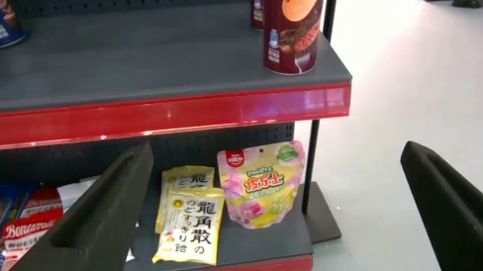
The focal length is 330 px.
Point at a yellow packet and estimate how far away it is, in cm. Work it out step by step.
Position in the image: (188, 238)
Edge pixels: (165, 222), (219, 230)
Size in the image = √((219 - 165)² + (230 - 222)²) = 55 px
Physical size ≈ 12.1 cm
Distance from the camera = focal length · physical size / size in the image = 330 · 12.1 / 55 = 72.6 cm
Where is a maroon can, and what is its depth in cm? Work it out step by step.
Position in the image: (294, 2)
Edge pixels: (264, 30), (319, 30)
Size in the image = 319 - 264 = 55 px
Physical size ≈ 6.1 cm
Distance from the camera = focal length · physical size / size in the image = 330 · 6.1 / 55 = 36.6 cm
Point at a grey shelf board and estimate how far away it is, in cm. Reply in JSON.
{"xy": [164, 53], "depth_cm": 44.5}
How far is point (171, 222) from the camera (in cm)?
72.9
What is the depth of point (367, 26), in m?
2.54
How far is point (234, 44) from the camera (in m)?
0.46
